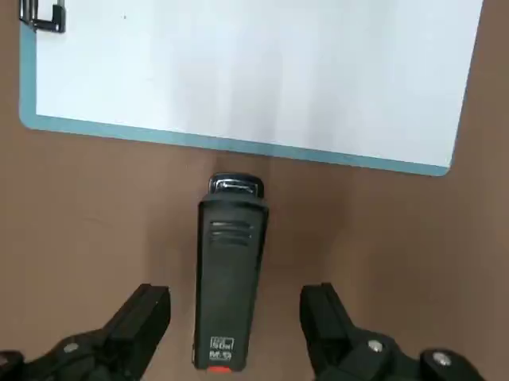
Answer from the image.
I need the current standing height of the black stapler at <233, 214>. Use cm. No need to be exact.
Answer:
about 7 centimeters
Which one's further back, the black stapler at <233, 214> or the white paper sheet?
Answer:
the white paper sheet
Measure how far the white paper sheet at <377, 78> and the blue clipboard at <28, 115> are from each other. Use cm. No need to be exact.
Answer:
about 24 centimeters
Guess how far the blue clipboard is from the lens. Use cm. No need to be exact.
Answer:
about 21 centimeters
